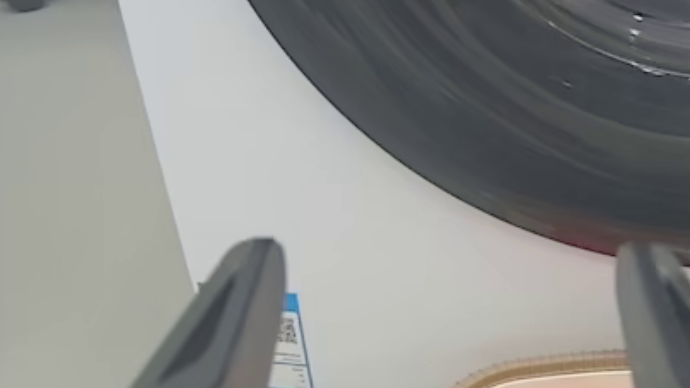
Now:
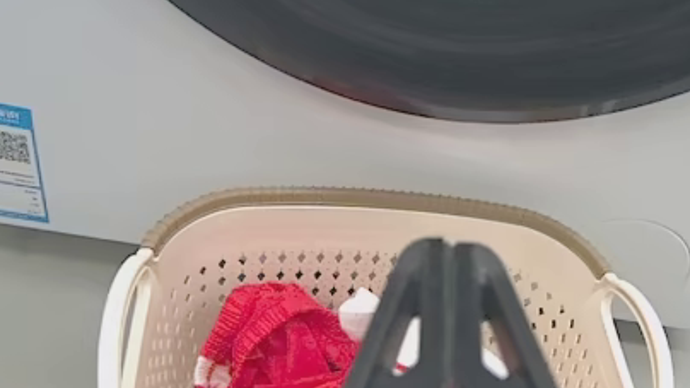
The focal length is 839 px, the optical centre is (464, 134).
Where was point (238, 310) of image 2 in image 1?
out of view
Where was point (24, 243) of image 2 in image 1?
out of view
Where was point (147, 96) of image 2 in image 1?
[401, 267]
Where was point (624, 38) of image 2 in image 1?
out of view
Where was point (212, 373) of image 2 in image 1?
out of view
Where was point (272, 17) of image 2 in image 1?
[526, 183]
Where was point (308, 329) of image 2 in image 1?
out of view
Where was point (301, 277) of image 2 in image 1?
out of view
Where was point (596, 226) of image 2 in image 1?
out of view
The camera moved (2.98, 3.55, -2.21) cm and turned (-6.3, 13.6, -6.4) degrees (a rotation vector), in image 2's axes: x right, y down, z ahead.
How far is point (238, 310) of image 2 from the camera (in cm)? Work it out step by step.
Match in image 1: out of view, so can't triangulate
Depth: about 47.0 cm
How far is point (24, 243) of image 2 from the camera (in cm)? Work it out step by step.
Match in image 1: out of view, so can't triangulate
Depth: about 57.9 cm
